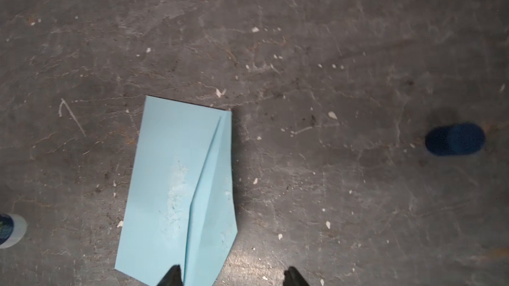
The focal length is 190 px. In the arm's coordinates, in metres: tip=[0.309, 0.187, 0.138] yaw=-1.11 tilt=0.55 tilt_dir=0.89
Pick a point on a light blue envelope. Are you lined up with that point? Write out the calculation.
Light blue envelope: at (179, 225)
Spot straight below the gripper: (259, 215)
Offset right in the picture ≈ -0.096 m
Offset up in the picture ≈ -0.015 m
Picture right, in the arm's axes = (cos(yaw), sin(yaw)) = (cos(-1.11), sin(-1.11)) = (0.445, -0.896)
Picture up, in the arm's axes = (-sin(yaw), cos(yaw)) = (0.896, 0.445)
Move = offset right × picture right + offset up × picture up = -0.096 × (0.445, -0.896) + (-0.015) × (0.896, 0.445) = (-0.056, 0.079) m
New position = tip + move = (0.309, 0.187) + (-0.056, 0.079) = (0.253, 0.266) m
Length of the move = √((-0.056)² + 0.079²) = 0.097 m
Lined up (within 0.02 m)? 0.097 ≥ 0.02, so no
